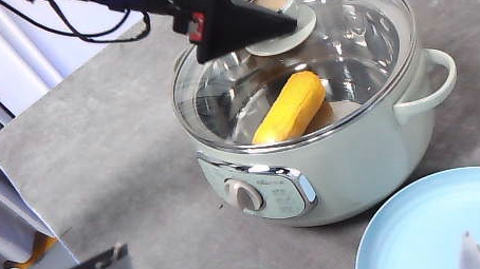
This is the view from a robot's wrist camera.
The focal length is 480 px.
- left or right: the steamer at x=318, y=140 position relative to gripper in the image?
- Right.
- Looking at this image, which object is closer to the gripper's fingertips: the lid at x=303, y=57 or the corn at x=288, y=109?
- The corn.
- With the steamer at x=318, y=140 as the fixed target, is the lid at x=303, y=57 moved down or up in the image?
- Down.
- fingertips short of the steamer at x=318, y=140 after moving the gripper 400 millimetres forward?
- No.
